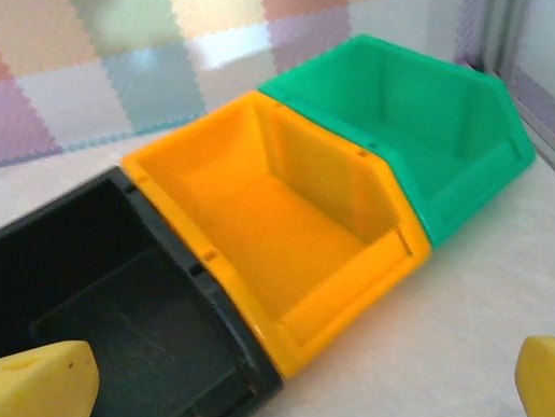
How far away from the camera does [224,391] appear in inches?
8.61

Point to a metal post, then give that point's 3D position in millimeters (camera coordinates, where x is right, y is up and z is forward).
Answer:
(502, 7), at (242, 216, 436)

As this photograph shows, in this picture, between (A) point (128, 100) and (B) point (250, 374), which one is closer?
(B) point (250, 374)

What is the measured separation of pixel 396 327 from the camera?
266mm

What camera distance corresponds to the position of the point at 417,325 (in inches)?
10.41

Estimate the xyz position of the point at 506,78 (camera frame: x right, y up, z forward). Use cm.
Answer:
(26.7, 15.2, 47.6)

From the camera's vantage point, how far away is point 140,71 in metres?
0.449

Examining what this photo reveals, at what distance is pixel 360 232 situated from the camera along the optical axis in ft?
1.003

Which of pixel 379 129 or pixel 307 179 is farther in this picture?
pixel 379 129

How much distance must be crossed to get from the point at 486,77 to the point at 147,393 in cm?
31.9

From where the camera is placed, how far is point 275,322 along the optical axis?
226 mm

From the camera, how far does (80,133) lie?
486 millimetres

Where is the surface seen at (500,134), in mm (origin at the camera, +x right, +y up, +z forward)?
(169, 56, 310)

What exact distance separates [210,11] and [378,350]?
0.349m

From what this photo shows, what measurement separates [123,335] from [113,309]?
0.96 inches

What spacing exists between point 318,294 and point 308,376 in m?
0.057

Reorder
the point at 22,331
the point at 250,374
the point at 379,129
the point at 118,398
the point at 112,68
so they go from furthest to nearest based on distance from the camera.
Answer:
1. the point at 112,68
2. the point at 379,129
3. the point at 22,331
4. the point at 118,398
5. the point at 250,374

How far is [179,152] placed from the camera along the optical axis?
1.050ft
